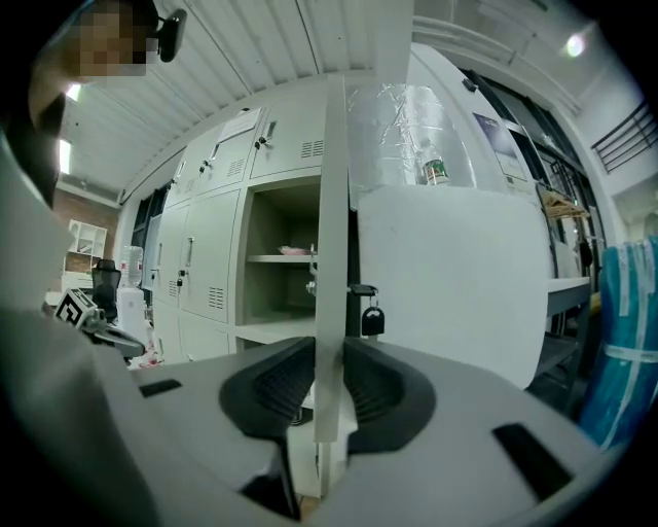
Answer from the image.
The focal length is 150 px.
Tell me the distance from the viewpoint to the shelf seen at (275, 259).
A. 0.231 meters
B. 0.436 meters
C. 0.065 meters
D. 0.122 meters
B
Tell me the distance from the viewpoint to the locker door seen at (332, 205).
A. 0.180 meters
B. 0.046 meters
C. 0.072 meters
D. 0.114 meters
D
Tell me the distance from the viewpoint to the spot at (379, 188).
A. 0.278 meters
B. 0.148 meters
A
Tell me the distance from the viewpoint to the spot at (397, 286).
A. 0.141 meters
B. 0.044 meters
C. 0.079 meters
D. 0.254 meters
D
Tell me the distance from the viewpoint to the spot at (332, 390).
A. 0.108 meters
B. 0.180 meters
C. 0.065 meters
A
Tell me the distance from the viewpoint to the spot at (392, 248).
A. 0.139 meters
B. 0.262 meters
B
